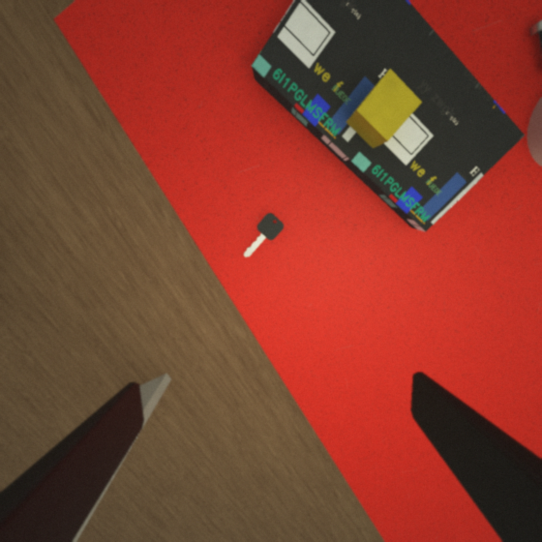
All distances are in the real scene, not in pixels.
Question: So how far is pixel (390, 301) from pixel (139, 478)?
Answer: around 209.5cm

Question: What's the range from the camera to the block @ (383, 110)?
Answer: around 18.8cm

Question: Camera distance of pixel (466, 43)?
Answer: around 22.4cm

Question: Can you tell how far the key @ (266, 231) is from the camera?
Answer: around 27.8cm

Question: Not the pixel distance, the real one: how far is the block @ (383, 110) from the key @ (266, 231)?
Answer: around 14.7cm

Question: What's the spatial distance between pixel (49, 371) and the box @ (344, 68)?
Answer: around 188.3cm

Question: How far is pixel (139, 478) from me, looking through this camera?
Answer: around 161.9cm

